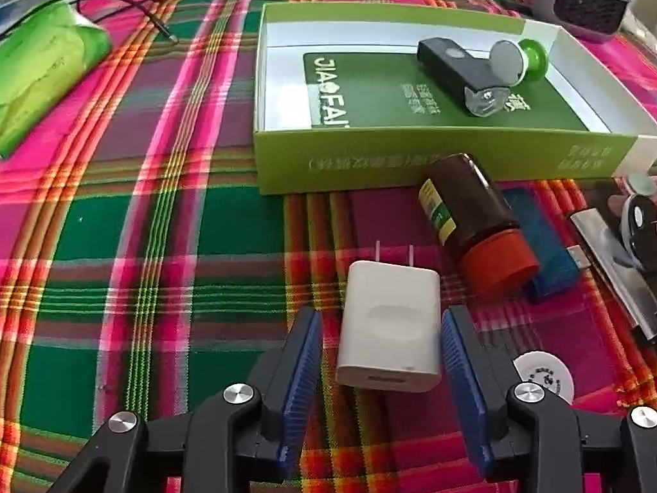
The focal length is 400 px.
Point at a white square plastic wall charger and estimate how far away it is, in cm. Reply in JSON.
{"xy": [390, 334], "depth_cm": 11.8}
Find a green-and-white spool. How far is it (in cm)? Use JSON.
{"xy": [519, 61], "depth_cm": 23.7}
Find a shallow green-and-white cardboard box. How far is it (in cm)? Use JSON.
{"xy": [369, 161], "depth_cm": 16.6}
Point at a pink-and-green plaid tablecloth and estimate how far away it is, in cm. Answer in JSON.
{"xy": [123, 260], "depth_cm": 14.1}
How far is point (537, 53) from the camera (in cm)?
24.8
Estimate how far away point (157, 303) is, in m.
0.132
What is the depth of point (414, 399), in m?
0.124
